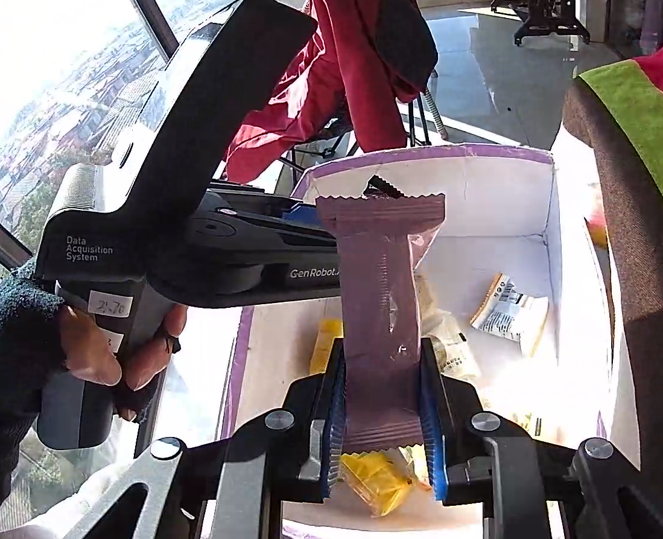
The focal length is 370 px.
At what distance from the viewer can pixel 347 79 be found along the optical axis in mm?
513

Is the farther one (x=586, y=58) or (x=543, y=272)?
(x=586, y=58)

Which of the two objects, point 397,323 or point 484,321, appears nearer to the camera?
point 397,323

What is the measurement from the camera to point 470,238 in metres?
0.386

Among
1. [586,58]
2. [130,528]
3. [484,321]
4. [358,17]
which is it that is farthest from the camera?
[586,58]

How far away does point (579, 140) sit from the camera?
18.0cm

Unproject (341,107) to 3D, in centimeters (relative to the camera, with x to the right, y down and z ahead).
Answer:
(1.4, -34.7, 74.6)

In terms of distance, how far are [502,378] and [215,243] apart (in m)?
0.274

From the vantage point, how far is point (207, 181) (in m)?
0.114

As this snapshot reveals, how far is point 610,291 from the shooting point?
0.645 feet

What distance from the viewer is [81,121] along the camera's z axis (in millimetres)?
769

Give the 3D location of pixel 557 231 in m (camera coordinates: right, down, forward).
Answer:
(0.208, -0.035, 0.299)

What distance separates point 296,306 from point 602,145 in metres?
0.298

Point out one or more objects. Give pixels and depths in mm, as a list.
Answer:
- long purple snack packet (380, 293): 115 mm

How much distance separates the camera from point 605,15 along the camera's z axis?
1080 millimetres

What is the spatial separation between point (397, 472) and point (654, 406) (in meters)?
0.232

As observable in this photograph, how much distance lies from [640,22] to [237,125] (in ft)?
6.491

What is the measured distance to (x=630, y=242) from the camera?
108 millimetres
